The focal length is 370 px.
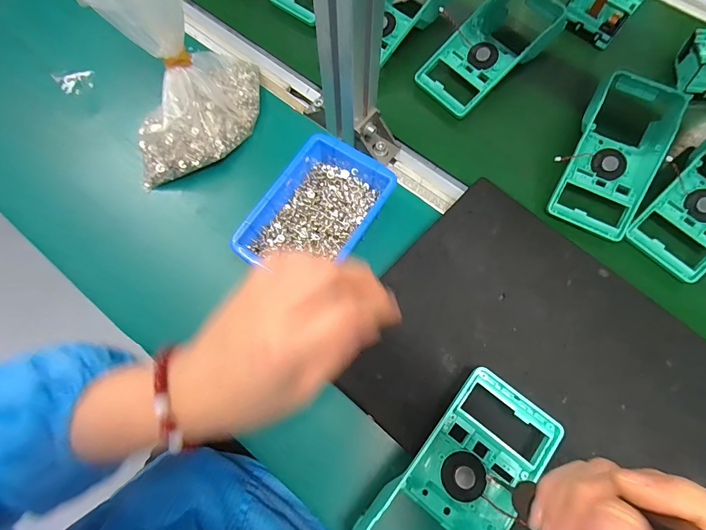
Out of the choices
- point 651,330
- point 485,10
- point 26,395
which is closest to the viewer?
point 26,395

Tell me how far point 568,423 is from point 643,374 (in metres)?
0.082

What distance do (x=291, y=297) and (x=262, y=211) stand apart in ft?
0.521

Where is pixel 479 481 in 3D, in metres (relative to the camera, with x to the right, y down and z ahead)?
(0.099, 0.170, 0.292)

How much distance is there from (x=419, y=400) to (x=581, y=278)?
18.9 centimetres

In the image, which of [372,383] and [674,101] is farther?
[674,101]

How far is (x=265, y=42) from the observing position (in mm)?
590

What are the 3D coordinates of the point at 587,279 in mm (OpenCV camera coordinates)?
(217, 14, 345)

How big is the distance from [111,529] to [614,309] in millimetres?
482

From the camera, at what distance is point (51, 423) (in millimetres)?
225

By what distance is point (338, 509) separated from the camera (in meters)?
0.380

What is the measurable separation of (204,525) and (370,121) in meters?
0.423

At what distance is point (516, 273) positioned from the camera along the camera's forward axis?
350mm

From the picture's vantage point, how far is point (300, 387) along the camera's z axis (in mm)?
238

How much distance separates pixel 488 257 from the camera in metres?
0.357

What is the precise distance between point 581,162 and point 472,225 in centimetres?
15.3

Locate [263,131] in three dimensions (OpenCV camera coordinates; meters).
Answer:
(-0.105, -0.157, 0.438)

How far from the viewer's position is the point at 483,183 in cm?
37.8

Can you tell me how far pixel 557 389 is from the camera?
318 millimetres

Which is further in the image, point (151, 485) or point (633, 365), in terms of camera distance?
point (151, 485)

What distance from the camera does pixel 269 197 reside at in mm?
353

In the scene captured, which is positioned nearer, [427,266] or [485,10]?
[427,266]

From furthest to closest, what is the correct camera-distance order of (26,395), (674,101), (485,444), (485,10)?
1. (485,10)
2. (674,101)
3. (485,444)
4. (26,395)
